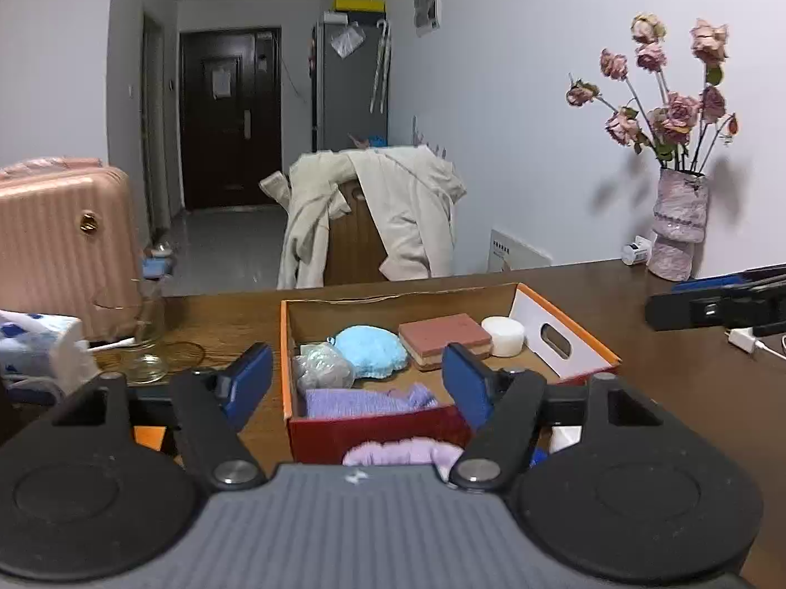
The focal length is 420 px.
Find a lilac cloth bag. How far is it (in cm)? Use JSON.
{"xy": [366, 402], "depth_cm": 36.4}
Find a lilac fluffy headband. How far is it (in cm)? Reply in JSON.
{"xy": [402, 453], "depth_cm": 28.3}
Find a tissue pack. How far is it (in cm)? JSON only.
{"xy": [27, 342], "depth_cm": 34.1}
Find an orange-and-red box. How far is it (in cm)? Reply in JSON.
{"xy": [588, 350], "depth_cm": 40.1}
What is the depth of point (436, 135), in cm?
226.6
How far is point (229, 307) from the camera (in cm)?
64.9
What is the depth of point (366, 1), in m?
2.89
